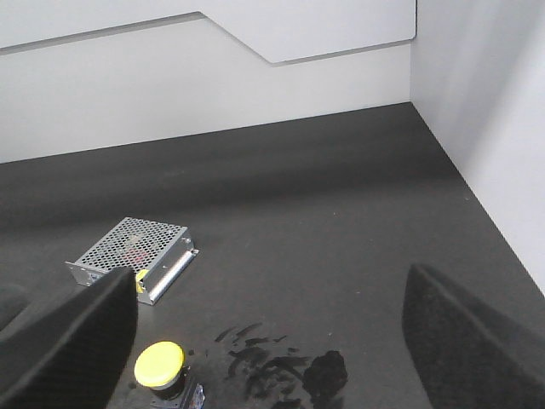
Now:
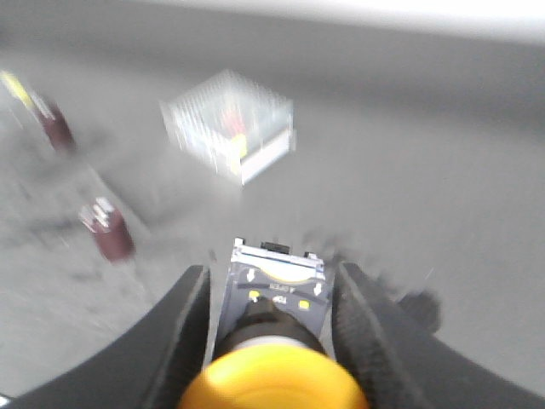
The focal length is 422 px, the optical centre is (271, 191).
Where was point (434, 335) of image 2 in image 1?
[342, 392]
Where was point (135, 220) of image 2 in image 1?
hidden
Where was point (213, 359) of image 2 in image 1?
moved
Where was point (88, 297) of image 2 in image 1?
out of view
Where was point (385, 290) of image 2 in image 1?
[294, 364]
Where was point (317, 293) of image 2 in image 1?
moved
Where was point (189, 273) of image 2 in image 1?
on the gripper
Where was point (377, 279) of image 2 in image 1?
[286, 356]
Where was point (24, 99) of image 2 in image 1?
out of view
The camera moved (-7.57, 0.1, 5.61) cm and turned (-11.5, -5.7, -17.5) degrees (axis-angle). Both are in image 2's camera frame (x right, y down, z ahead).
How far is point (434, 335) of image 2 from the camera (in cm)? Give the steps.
Same point in image 1: (342, 392)
Lens distortion: small
Corrected for the turn = (342, 392) rotated by (11.5, 5.7, 17.5) degrees = (330, 316)
Shift in x = 330 - 434 = -104 px
Pixels from centre = 330 - 271 = 59 px
Depth = (focal length * move right - pixels from centre * move ahead) / shift = (422 * (-7.57) - 59 * 5.61) / (-104) = (-3194.54 - 330.99) / (-104) = -3525.53 / (-104) = 33.9 cm
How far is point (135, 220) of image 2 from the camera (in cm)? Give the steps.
Same point in image 1: hidden, so can't triangulate
Depth by eye: about 44.1 cm
